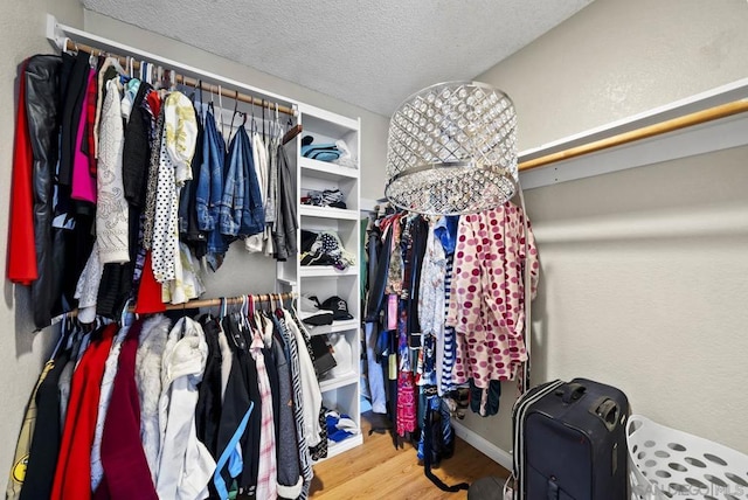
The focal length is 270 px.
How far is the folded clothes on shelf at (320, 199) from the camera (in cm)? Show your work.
Endpoints: (300, 198), (346, 203)
True size: about 29.0 cm
Size in pixels = sqrt((346 - 300)^2 + (203 - 198)^2) = 46 px
Distance = focal length * true size / size in pixels = 270 * 29.0 / 46 = 170.2 cm
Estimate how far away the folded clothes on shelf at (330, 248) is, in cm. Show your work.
Endpoints: (300, 258), (354, 258)
True size: about 33.8 cm
Size in pixels = 354 - 300 = 54 px
Distance = focal length * true size / size in pixels = 270 * 33.8 / 54 = 169.0 cm
